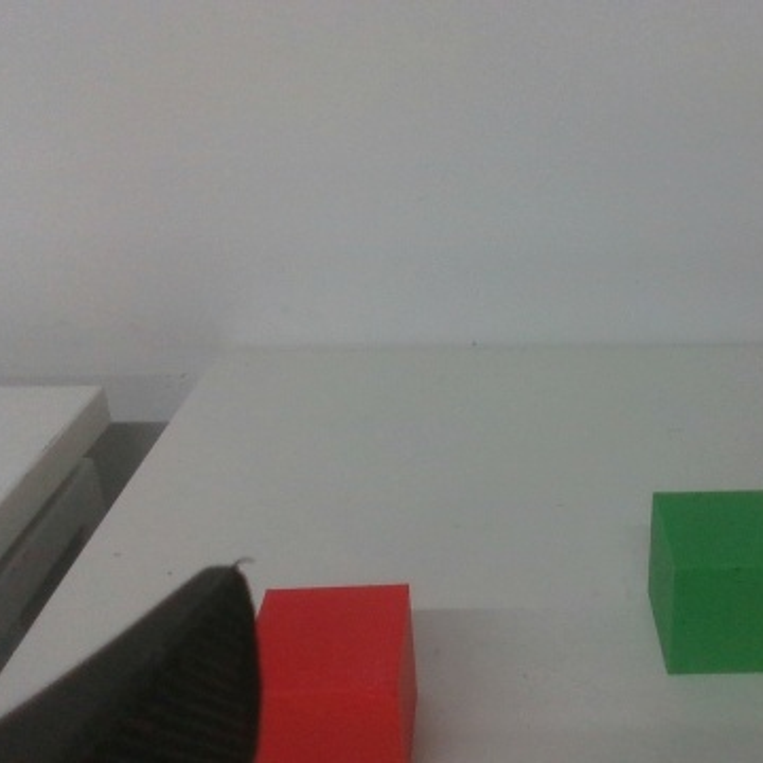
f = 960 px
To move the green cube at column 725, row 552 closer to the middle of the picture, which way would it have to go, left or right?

Left

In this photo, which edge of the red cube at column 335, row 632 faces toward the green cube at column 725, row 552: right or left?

Right

